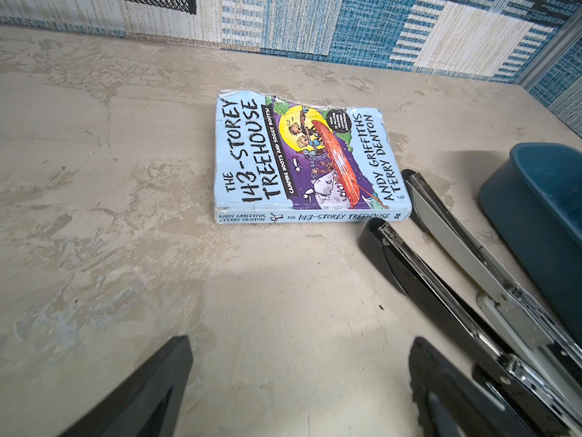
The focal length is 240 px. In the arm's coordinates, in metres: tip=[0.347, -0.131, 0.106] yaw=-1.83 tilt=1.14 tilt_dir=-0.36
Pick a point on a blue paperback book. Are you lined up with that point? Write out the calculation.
Blue paperback book: at (307, 162)
Going straight down, the gripper lands at: (266, 380)
Error right in the image ≈ 0.026 m
Error up in the image ≈ 0.170 m
Image right, in the arm's axes = (cos(yaw), sin(yaw)) = (cos(-1.83), sin(-1.83)) = (-0.256, -0.967)
Image up, in the arm's axes = (-sin(yaw), cos(yaw)) = (0.967, -0.256)
Move = error right · image right + error up · image up = 0.026 · (-0.256, -0.967) + 0.170 · (0.967, -0.256) = (0.158, -0.069) m
Target = tip + move = (0.347, -0.131) + (0.158, -0.069) = (0.505, -0.200) m
Length of the move = √(0.158² + (-0.069)²) = 0.172 m
Lined up (within 0.02 m)? 0.172 ≥ 0.02, so no
